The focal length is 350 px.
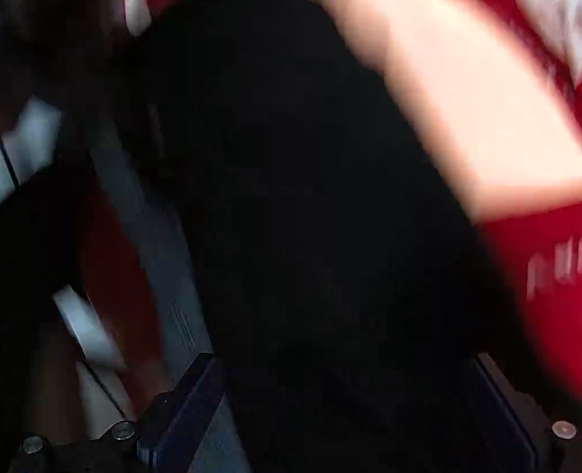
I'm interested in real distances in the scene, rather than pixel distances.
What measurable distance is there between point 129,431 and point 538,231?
286 mm

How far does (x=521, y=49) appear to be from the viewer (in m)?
0.309

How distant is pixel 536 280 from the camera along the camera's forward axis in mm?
213

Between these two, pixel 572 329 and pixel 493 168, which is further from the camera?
pixel 493 168

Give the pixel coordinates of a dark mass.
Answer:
(327, 229)

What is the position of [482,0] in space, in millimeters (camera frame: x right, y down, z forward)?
(253, -346, 363)

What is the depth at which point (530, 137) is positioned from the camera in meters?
0.248

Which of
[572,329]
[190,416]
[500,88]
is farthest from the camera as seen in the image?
[500,88]

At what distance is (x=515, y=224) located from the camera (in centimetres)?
23.0

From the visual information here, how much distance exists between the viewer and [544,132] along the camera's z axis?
0.250m

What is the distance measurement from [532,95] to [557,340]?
0.779 feet

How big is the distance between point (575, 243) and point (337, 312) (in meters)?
0.221

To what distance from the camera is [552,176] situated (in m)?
0.230

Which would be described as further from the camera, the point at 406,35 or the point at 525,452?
the point at 406,35

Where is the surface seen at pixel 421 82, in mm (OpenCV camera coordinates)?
(108, -136, 271)

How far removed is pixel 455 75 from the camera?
0.903 ft

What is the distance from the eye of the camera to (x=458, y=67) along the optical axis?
279 mm

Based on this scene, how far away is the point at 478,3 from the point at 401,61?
0.254 m
